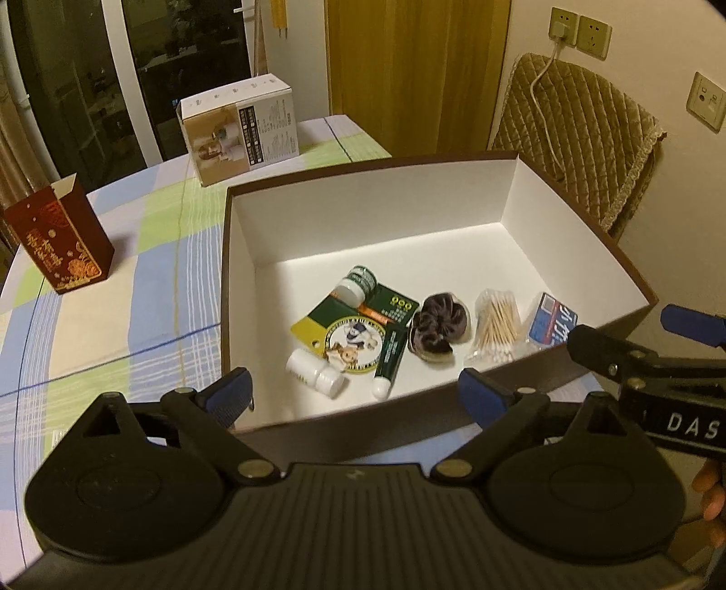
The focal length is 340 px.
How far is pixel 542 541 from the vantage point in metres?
0.04

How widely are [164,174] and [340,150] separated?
36.1 centimetres

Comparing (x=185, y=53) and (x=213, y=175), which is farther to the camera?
(x=185, y=53)

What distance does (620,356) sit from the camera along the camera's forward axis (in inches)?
4.18

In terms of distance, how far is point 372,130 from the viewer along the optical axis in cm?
77.3

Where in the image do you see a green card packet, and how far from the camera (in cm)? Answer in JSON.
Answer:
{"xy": [359, 325], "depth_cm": 34.8}

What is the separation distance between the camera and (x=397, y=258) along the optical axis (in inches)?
16.11

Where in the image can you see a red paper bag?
(64, 241)

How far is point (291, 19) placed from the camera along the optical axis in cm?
70.7

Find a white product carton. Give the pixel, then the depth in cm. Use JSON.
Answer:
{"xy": [241, 130], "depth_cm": 48.9}

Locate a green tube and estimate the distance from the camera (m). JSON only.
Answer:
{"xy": [389, 359], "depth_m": 0.315}

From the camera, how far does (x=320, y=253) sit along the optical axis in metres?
0.41

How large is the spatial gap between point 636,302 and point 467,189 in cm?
24.2

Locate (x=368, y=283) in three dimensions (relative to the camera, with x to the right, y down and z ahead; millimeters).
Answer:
(13, -6, 352)

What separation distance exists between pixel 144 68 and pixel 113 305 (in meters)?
1.67

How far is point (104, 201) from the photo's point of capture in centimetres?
53.3

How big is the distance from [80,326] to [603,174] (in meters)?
0.96

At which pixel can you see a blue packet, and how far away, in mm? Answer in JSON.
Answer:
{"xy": [551, 325], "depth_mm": 292}

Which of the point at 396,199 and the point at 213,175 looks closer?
the point at 396,199

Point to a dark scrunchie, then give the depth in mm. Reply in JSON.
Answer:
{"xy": [438, 327], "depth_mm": 305}

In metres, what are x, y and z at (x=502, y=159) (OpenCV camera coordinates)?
(0.181, -0.159, 0.367)

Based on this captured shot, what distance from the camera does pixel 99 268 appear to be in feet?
1.26

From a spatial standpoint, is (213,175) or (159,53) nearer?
(213,175)
